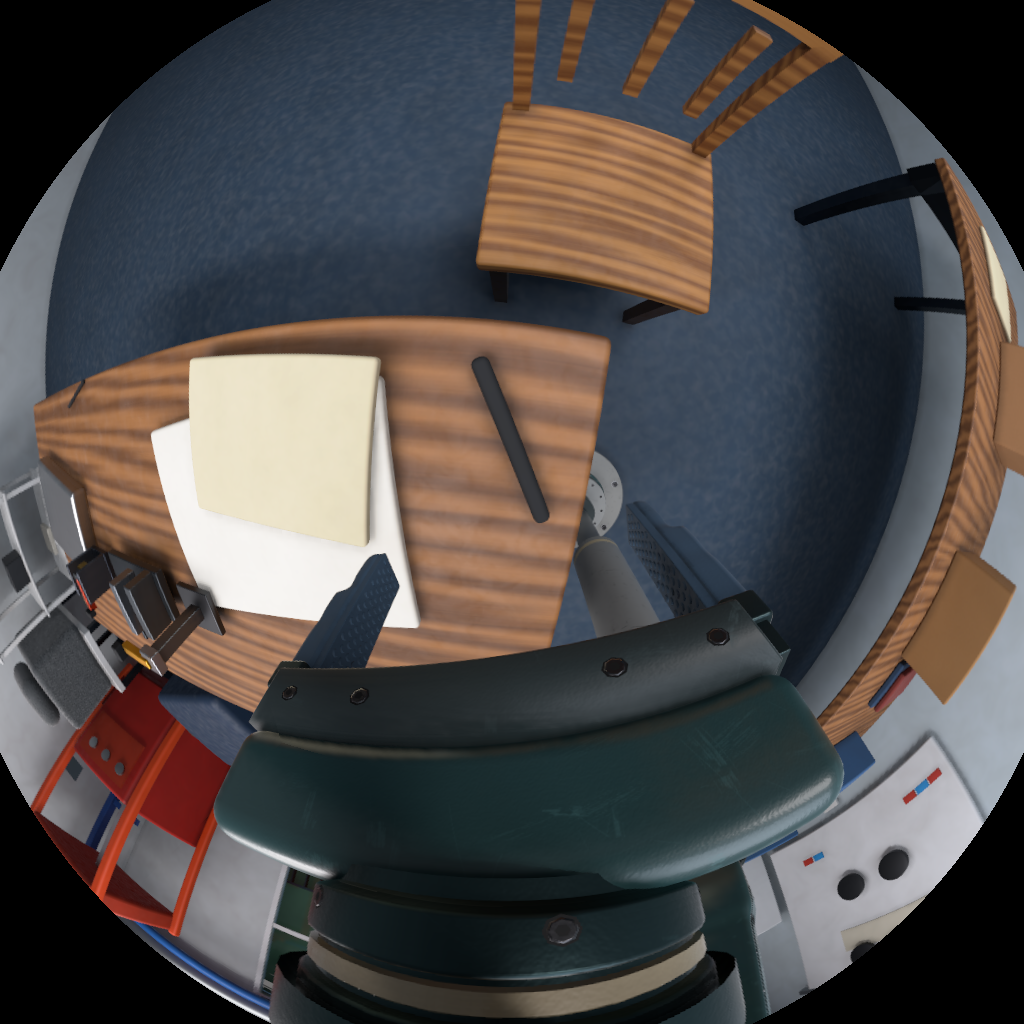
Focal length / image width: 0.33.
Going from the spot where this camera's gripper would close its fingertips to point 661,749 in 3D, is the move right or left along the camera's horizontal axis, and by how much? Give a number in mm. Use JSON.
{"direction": "right", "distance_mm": 24}

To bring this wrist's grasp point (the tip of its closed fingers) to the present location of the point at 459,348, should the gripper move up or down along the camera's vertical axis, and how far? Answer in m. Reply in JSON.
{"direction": "up", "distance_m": 0.191}

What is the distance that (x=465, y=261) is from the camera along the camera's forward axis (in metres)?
0.881

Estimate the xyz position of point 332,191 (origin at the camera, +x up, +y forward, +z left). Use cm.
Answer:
(116.7, 71.9, 65.4)

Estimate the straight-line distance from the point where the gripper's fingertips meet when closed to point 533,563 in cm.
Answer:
29.0

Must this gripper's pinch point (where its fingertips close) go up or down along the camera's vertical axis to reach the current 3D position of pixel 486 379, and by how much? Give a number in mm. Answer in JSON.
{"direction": "up", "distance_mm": 151}

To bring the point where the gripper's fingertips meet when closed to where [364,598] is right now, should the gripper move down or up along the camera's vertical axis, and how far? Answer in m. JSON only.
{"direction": "down", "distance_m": 0.018}

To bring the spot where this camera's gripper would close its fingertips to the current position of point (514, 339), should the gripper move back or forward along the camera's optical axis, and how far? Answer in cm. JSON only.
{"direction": "forward", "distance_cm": 17.8}

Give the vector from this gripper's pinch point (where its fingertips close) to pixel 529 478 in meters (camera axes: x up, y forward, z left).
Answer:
(0.053, 0.219, -0.022)

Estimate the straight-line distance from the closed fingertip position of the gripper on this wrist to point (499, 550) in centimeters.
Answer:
27.8

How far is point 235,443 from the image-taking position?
32.3 centimetres

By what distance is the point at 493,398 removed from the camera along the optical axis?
0.336m

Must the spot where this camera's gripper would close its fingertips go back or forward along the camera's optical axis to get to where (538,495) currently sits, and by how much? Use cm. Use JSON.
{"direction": "forward", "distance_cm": 22.8}

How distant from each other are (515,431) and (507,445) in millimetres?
17

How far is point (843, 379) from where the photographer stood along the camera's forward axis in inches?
38.50

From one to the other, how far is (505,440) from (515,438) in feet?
0.035

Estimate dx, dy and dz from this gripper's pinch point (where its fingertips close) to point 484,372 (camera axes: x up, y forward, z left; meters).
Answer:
(0.158, 0.174, 0.025)

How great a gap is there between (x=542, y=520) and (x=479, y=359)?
0.191 metres

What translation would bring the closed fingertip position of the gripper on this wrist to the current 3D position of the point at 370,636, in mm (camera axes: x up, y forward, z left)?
(-32, -32, 53)

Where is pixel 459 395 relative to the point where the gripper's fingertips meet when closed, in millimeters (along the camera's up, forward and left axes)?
(143, 201, 54)
